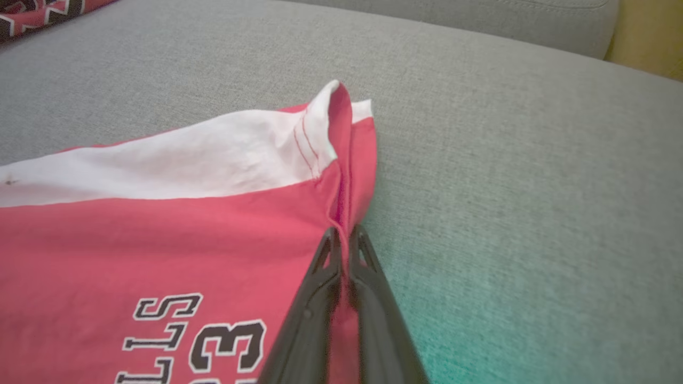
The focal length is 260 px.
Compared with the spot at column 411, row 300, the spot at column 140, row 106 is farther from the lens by 2.3 in.
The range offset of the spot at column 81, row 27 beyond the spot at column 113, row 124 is 2.6 in.
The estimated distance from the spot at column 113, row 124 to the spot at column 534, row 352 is 10.0 in.
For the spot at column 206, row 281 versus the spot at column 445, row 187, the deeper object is the spot at column 445, row 187.
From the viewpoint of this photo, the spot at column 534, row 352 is 3.9 in away.
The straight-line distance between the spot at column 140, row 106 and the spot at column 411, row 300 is 7.9 in.
